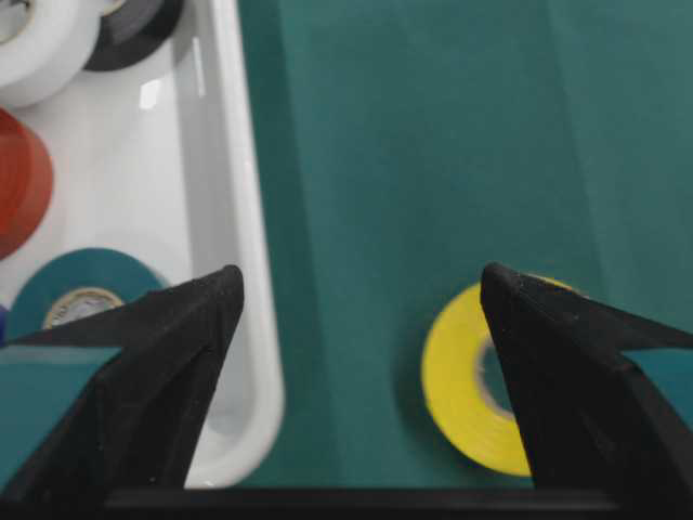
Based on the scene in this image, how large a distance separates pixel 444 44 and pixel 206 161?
12.0cm

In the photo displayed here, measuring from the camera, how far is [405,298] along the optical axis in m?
0.285

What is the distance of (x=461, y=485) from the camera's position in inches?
10.44

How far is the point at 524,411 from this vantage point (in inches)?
5.27

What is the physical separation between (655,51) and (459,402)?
0.176 meters

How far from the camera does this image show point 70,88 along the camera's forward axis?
12.98 inches

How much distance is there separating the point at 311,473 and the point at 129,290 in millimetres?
104

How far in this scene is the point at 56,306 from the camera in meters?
0.283

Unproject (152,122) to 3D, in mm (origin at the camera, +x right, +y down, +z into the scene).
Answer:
(-85, -61, 319)

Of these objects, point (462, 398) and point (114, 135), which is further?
point (114, 135)

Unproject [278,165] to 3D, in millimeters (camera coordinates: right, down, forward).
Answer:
(-25, -40, 307)

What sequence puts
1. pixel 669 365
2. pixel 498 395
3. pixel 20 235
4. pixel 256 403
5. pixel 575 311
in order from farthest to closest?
pixel 20 235
pixel 498 395
pixel 256 403
pixel 575 311
pixel 669 365

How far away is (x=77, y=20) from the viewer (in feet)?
0.958

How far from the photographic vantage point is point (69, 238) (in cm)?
31.0

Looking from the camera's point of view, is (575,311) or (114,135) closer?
(575,311)

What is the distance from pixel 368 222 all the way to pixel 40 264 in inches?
5.83

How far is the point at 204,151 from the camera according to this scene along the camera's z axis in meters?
0.312
